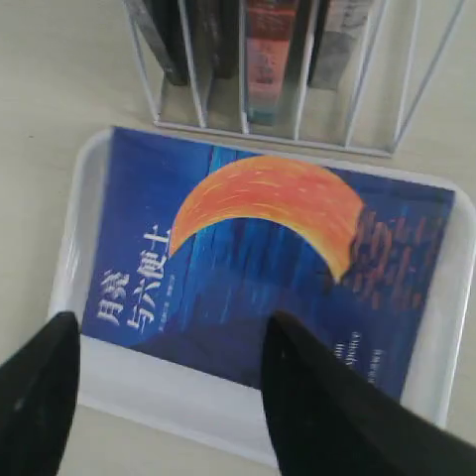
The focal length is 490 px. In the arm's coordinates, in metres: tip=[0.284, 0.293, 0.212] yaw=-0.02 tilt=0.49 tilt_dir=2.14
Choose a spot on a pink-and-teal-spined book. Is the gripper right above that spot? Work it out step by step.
Pink-and-teal-spined book: pixel (269, 51)
Going straight down, the gripper lands at: (256, 280)
Gap right in the image ≈ 0.016 m
Gap up in the image ≈ 0.105 m
Image right, in the arm's axes = (cos(yaw), sin(yaw)) = (cos(-0.02), sin(-0.02)) = (1.000, -0.020)
Image up, in the arm's axes = (-sin(yaw), cos(yaw)) = (0.020, 1.000)
Move = gap right * image right + gap up * image up = 0.016 * (1.000, -0.020) + 0.105 * (0.020, 1.000) = (0.018, 0.105) m
Goal = tip + move = (0.284, 0.293) + (0.018, 0.105) = (0.302, 0.398) m
Length of the move = sqrt(0.018^2 + 0.105^2) = 0.107 m
Lined up (within 0.02 m)? 0.107 >= 0.02, so no
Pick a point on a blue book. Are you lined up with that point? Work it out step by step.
Blue book: pixel (257, 258)
Going straight down, the gripper lands at: (256, 280)
Gap right in the image ≈ 0.001 m
Gap up in the image ≈ 0.015 m
Image right, in the arm's axes = (cos(yaw), sin(yaw)) = (cos(-0.02), sin(-0.02)) = (1.000, -0.020)
Image up, in the arm's axes = (-sin(yaw), cos(yaw)) = (0.020, 1.000)
Move = gap right * image right + gap up * image up = 0.001 * (1.000, -0.020) + 0.015 * (0.020, 1.000) = (0.001, 0.015) m
Goal = tip + move = (0.284, 0.293) + (0.001, 0.015) = (0.285, 0.308) m
Length of the move = sqrt(0.001^2 + 0.015^2) = 0.015 m
Lined up (within 0.02 m)? 0.015 < 0.02, so yes
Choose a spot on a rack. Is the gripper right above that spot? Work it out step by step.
Rack: pixel (277, 139)
Going straight down, the gripper lands at: (256, 280)
Gap right in the image ≈ 0.011 m
Gap up in the image ≈ 0.095 m
Image right, in the arm's axes = (cos(yaw), sin(yaw)) = (cos(-0.02), sin(-0.02)) = (1.000, -0.020)
Image up, in the arm's axes = (-sin(yaw), cos(yaw)) = (0.020, 1.000)
Move = gap right * image right + gap up * image up = 0.011 * (1.000, -0.020) + 0.095 * (0.020, 1.000) = (0.013, 0.095) m
Goal = tip + move = (0.284, 0.293) + (0.013, 0.095) = (0.297, 0.388) m
Length of the move = sqrt(0.013^2 + 0.095^2) = 0.096 m
Lined up (within 0.02 m)? 0.096 >= 0.02, so no
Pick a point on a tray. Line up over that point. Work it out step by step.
Tray: pixel (149, 392)
Going straight down, the gripper lands at: (256, 280)
Gap right in the image ≈ -0.072 m
Gap up in the image ≈ -0.079 m
Image right, in the arm's axes = (cos(yaw), sin(yaw)) = (cos(-0.02), sin(-0.02)) = (1.000, -0.020)
Image up, in the arm's axes = (-sin(yaw), cos(yaw)) = (0.020, 1.000)
Move = gap right * image right + gap up * image up = -0.072 * (1.000, -0.020) + (-0.079) * (0.020, 1.000) = (-0.074, -0.078) m
Goal = tip + move = (0.284, 0.293) + (-0.074, -0.078) = (0.210, 0.215) m
Length of the move = sqrt((-0.074)^2 + (-0.078)^2) = 0.108 m
Lined up before the move (within 0.02 m)? 0.108 >= 0.02, so no
